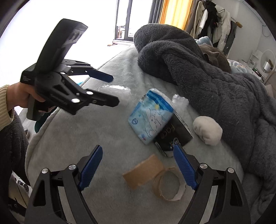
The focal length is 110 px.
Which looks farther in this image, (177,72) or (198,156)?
(177,72)

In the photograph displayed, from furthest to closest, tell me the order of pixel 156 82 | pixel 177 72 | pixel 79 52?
pixel 79 52
pixel 156 82
pixel 177 72

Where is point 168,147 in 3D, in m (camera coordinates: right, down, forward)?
(0.045, 0.046, 0.149)

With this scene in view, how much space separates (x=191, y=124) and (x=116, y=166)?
17.7 cm

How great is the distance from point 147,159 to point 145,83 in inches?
8.16

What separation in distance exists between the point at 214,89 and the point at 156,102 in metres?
0.184

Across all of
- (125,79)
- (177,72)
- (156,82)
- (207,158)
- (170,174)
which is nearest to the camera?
(170,174)

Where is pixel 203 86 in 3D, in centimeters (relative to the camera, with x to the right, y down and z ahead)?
(15.7, -7.2, 21.2)

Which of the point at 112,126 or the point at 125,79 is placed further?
the point at 125,79

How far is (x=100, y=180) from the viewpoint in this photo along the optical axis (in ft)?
0.379

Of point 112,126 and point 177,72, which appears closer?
point 112,126

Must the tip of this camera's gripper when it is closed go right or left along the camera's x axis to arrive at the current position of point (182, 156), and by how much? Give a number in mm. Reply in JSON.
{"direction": "right", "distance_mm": 41}

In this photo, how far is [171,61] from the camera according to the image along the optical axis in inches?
8.82

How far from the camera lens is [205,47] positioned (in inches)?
13.80

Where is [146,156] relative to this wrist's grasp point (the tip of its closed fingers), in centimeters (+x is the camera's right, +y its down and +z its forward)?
(1.3, 2.5, 2.2)

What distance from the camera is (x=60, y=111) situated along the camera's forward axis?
17.9cm

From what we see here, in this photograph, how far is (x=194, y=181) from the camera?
6.0cm

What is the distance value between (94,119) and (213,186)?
254mm

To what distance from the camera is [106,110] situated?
0.628 ft

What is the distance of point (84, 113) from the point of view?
17.8cm

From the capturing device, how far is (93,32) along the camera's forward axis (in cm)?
117.1

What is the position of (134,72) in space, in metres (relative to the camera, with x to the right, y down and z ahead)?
(-0.011, -0.129, 0.295)

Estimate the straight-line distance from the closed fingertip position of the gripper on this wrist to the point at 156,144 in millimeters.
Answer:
47

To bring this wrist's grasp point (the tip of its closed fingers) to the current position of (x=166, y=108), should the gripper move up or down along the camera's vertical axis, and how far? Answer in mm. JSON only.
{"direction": "up", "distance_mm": 46}

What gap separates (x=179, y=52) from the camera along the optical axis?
0.694 feet

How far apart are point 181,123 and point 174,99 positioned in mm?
51

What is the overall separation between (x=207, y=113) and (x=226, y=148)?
10.7cm
